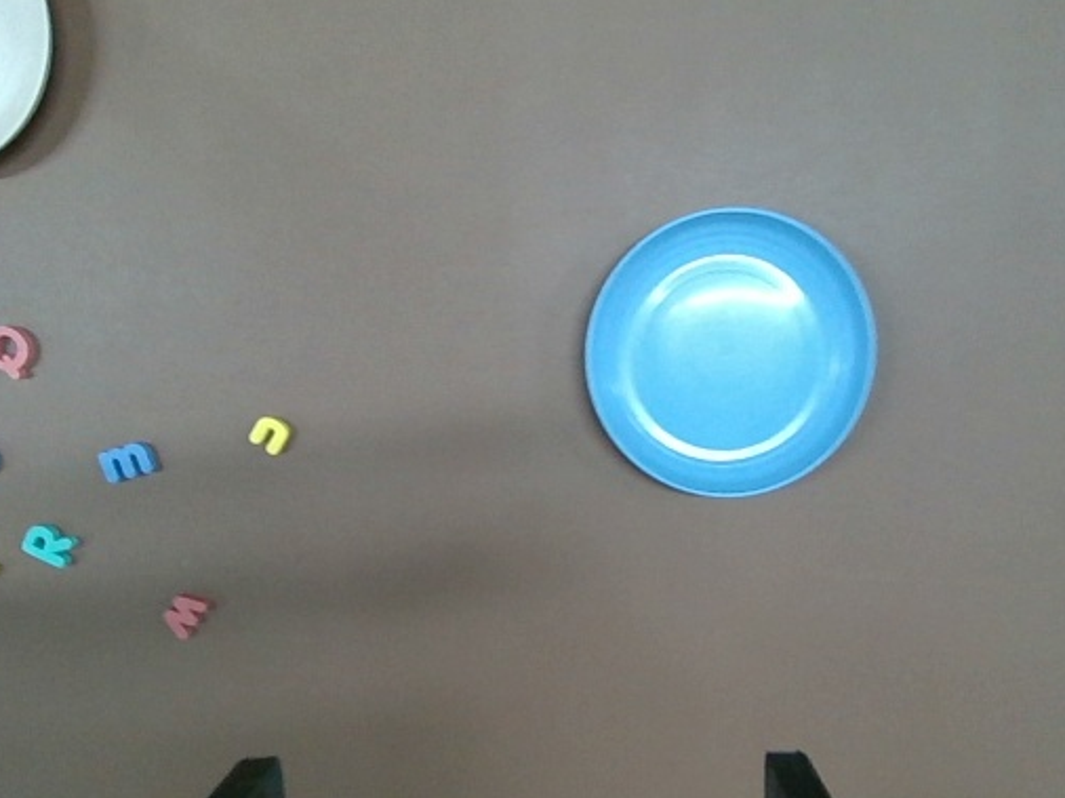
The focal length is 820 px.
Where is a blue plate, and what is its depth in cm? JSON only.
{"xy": [733, 329], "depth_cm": 57.0}
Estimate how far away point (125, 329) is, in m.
0.584
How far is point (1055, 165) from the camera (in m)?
0.548
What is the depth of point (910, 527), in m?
0.599
